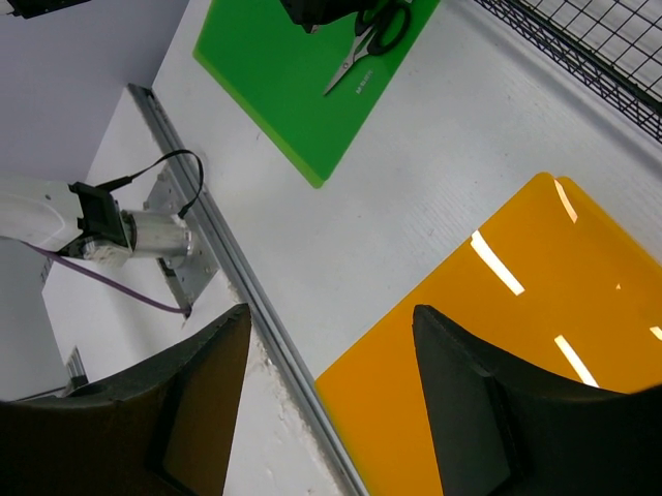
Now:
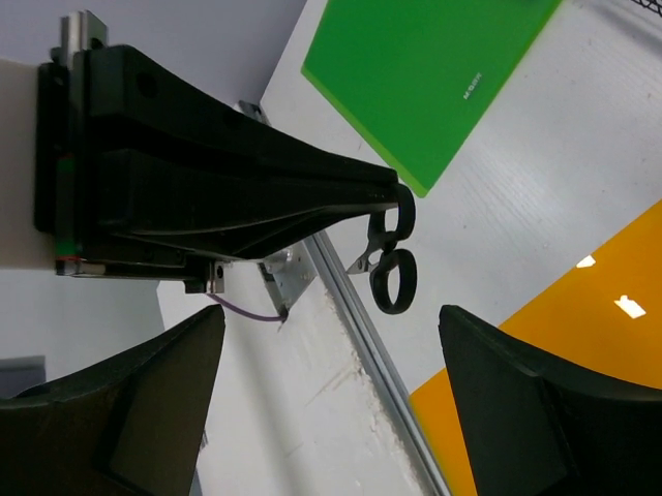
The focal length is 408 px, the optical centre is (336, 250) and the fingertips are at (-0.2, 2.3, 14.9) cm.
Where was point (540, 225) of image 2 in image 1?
[425, 214]
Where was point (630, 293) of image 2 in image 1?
[511, 272]
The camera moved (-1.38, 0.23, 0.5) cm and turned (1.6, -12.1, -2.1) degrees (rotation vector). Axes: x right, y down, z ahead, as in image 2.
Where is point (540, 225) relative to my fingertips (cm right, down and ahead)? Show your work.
Match in image 1: (425, 214)
Lens distortion: small, but there's too little parallax to triangulate reliably
Estimated depth ≈ 33.0 cm
Right of the camera ≈ 16.7 cm
Down from the camera ≈ -2.0 cm
Offset = (right, down, depth) - fingertips = (16.7, -2.0, 33.0) - (-0.2, 2.3, 14.9) = (16.9, -4.3, 18.1) cm
Is that point where the fingertips would close? no
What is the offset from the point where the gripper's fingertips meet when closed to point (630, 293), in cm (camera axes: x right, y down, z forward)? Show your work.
Match in image 1: (511, 272)
Lens distortion: too large to triangulate
Estimated depth ≈ 28.0 cm
Right of the camera ≈ 20.5 cm
Down from the camera ≈ 3.0 cm
Offset = (right, down, depth) - fingertips = (20.5, 3.0, 28.0) - (-0.2, 2.3, 14.9) = (20.7, 0.7, 13.1) cm
Is that point where the fingertips would close? no
